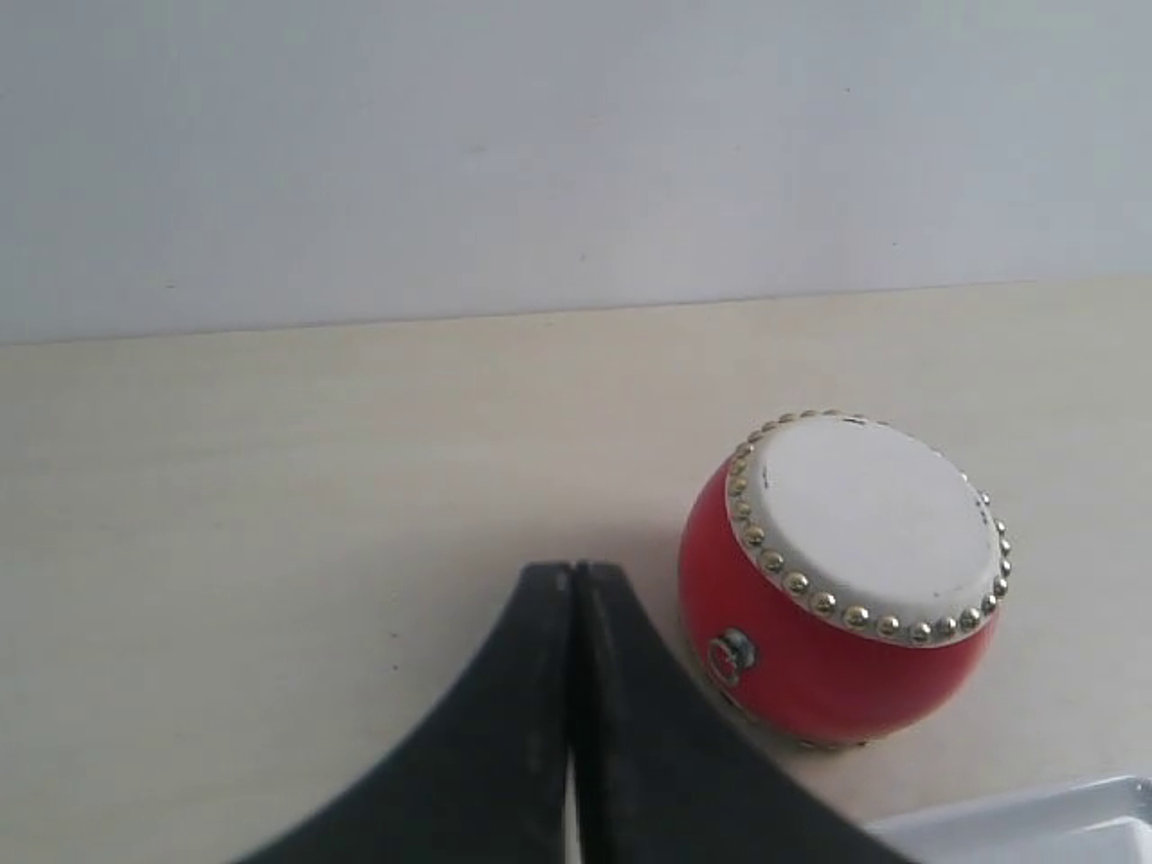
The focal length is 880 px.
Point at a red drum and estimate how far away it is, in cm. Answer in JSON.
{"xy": [846, 566], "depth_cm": 36.6}
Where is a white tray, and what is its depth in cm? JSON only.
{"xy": [1098, 823], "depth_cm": 41.5}
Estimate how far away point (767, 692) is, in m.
0.390
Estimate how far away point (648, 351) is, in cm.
63.5
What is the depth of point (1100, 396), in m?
0.675
